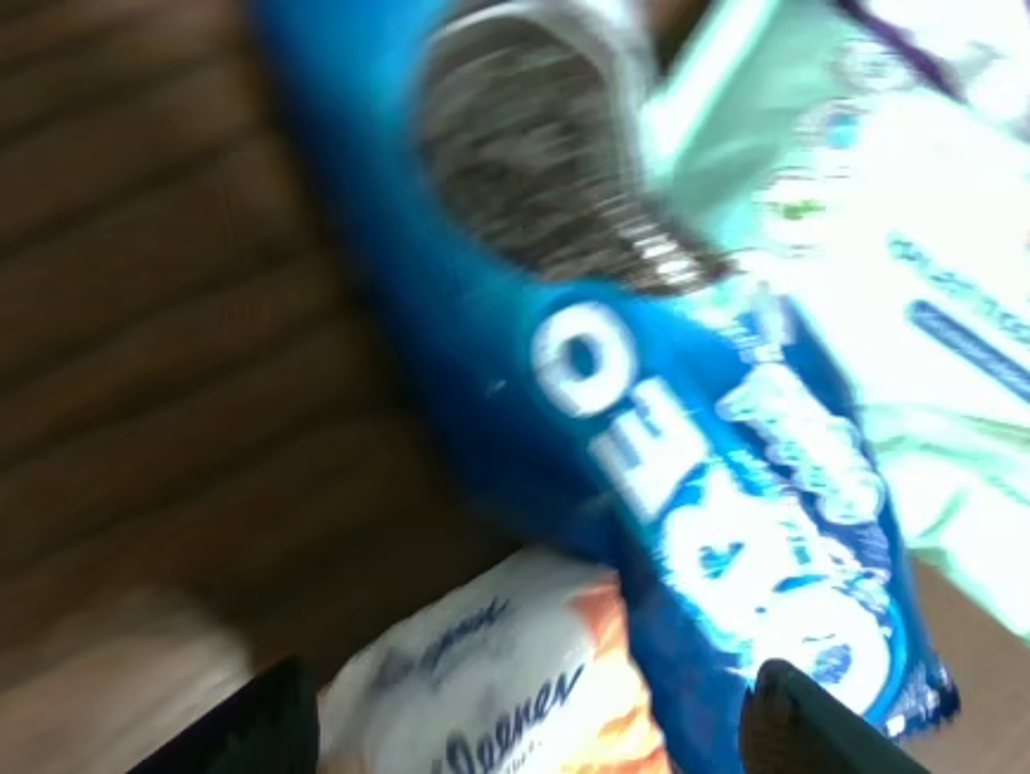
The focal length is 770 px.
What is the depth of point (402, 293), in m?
0.109
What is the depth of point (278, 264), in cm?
11.6
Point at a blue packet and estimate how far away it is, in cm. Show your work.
Position in the image: (630, 383)
Endpoints: (449, 457), (773, 277)
Size in the image = √((773 − 449)² + (457 − 277)²) = 371 px
True size ≈ 5.5 cm
Depth = focal length × true size ÷ size in the image = 770 × 5.5 ÷ 371 = 11.4 cm
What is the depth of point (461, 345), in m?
0.107
